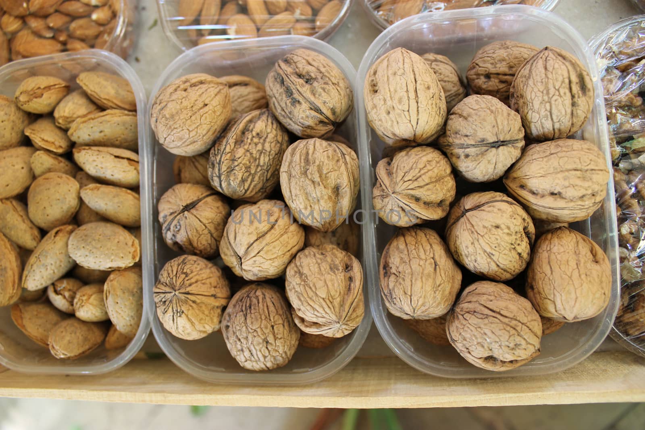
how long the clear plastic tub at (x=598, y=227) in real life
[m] 0.17 metres
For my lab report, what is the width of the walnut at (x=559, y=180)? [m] 0.03 metres
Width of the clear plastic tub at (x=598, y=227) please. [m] 0.12 metres
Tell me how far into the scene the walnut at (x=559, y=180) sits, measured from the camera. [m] 0.21 metres
